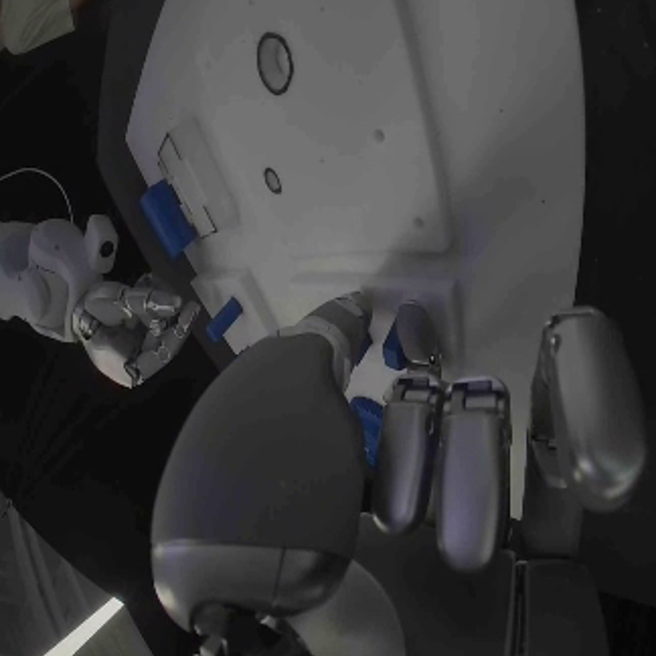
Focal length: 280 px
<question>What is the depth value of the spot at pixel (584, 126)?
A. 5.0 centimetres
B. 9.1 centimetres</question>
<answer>A</answer>
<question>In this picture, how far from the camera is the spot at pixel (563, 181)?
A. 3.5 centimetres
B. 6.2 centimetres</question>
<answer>B</answer>
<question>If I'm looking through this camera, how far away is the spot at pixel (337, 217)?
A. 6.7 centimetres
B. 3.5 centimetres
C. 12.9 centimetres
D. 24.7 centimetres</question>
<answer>C</answer>
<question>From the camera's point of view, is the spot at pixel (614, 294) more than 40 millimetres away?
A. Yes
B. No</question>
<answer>A</answer>
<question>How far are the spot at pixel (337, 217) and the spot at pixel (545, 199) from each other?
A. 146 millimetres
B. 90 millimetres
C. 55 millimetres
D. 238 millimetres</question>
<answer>B</answer>
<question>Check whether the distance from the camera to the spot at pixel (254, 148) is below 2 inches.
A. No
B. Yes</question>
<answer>A</answer>
